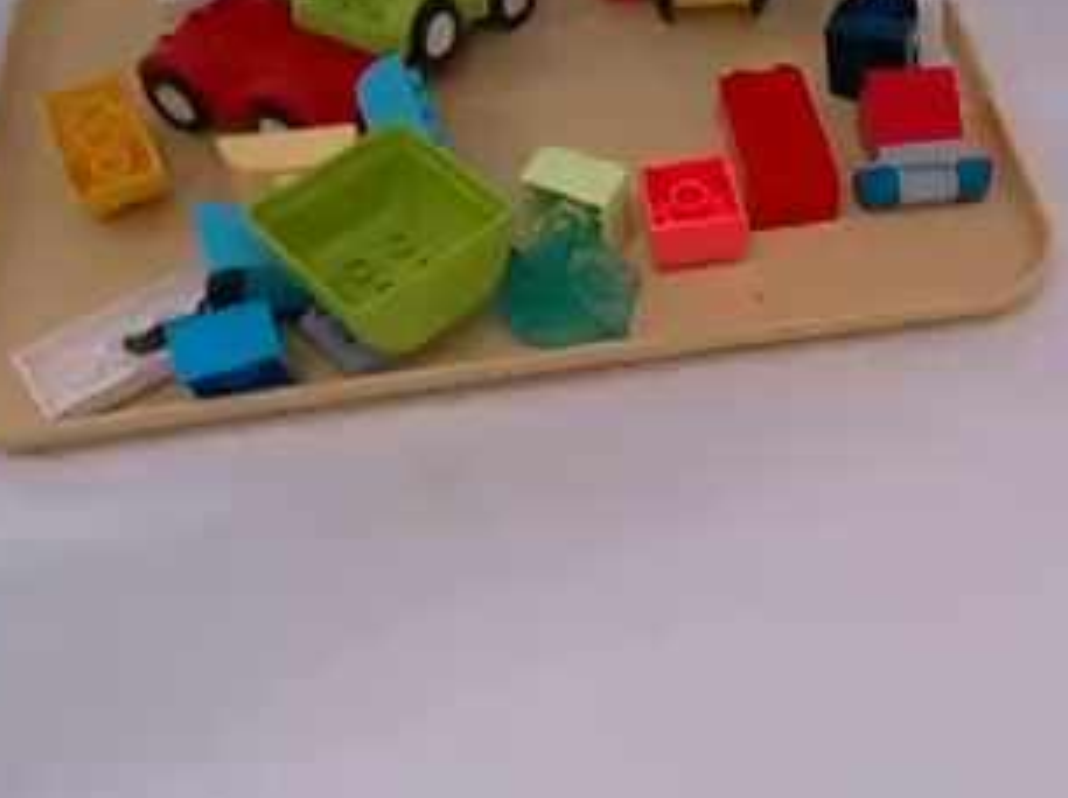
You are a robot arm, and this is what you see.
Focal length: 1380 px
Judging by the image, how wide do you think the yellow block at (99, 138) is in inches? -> 1.3
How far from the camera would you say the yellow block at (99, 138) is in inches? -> 19.4
